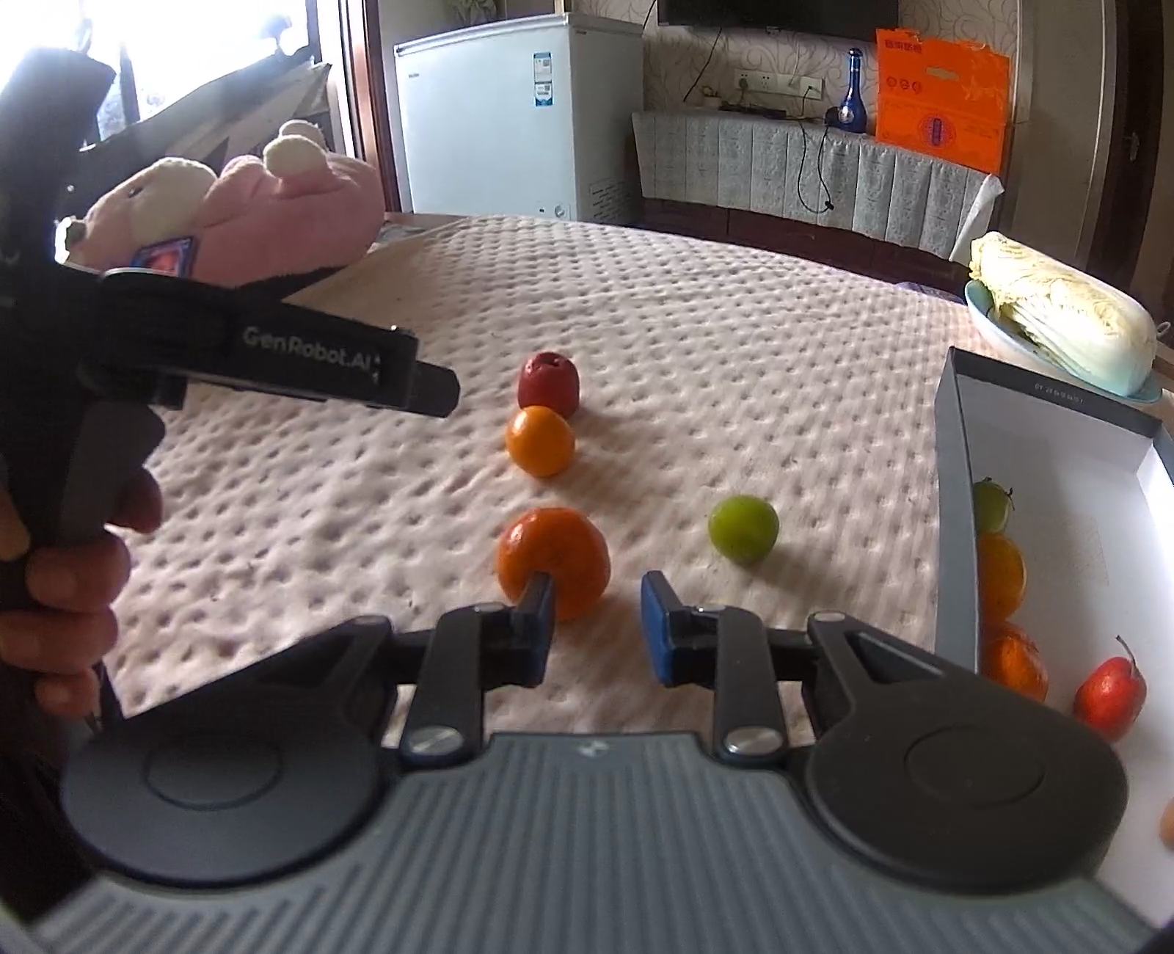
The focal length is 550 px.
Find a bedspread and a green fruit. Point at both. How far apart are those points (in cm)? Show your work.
Bedspread: at (780, 379), depth: about 31.4 cm
Green fruit: at (743, 525), depth: about 19.7 cm
Difference in the image plane: about 9.1 cm
Depth difference = 31.4 - 19.7 = 11.7 cm
Distance = sqrt(difference in the image plane^2 + depth difference^2) = sqrt(9.1^2 + 11.7^2) = 14.8 cm
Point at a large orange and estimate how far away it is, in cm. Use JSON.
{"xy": [556, 541], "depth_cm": 15.4}
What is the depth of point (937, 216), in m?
1.282
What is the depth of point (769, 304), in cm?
39.8
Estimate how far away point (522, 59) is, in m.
1.450
